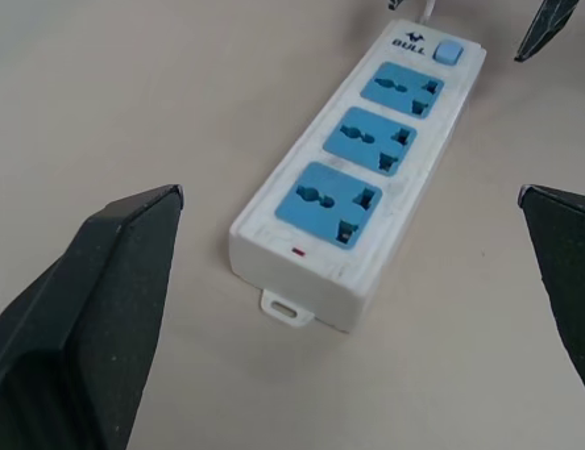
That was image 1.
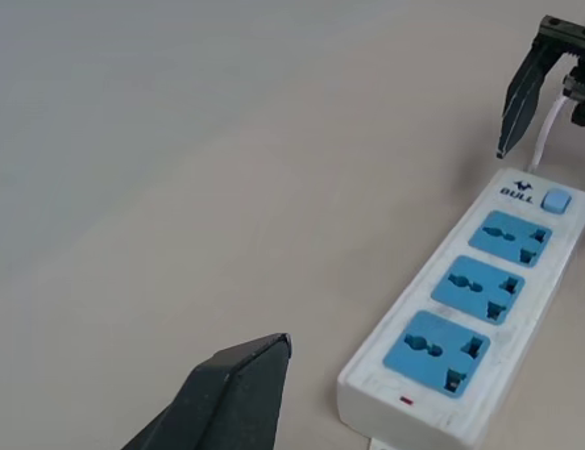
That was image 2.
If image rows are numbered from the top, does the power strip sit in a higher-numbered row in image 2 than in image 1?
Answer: Yes
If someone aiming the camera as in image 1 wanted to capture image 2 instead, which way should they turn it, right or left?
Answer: Left
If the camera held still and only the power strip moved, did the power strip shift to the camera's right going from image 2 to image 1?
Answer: No
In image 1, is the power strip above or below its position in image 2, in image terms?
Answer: Above
